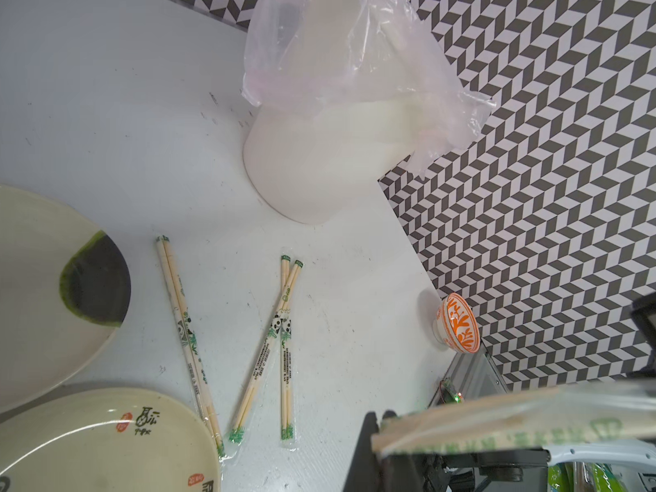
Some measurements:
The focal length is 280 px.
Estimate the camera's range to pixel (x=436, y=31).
20.9 in
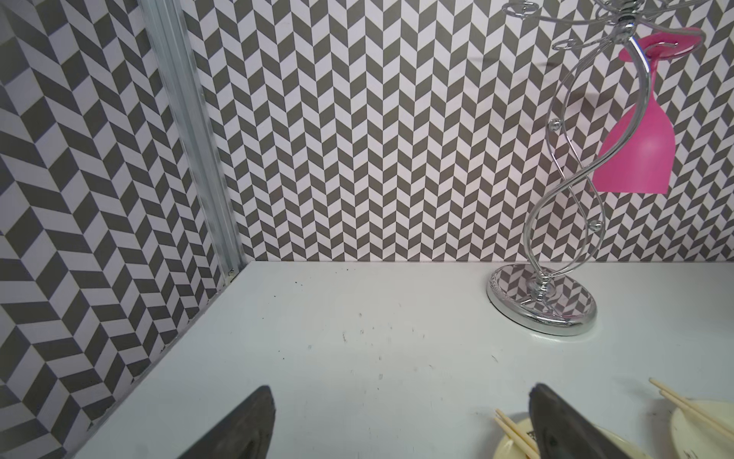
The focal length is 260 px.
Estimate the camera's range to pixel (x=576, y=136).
16.8 in
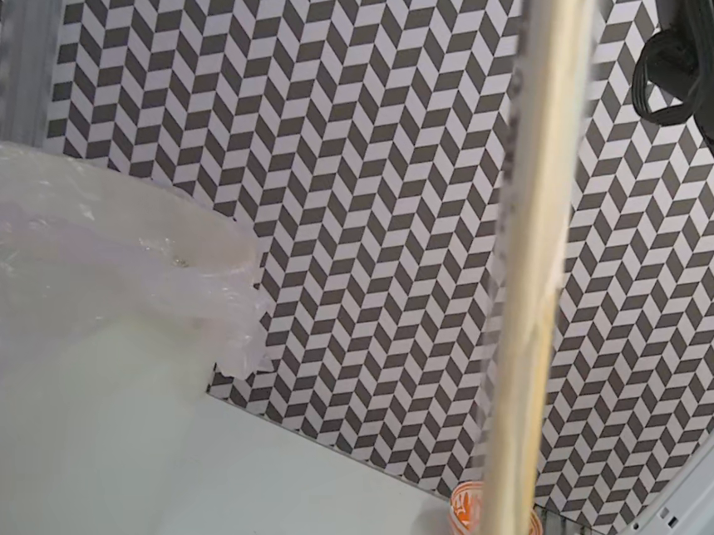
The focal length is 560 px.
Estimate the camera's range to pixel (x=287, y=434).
27.8 in
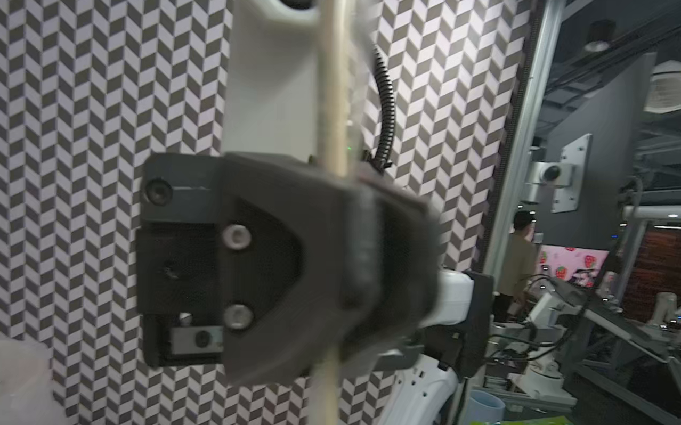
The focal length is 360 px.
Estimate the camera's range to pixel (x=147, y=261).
4.7 in
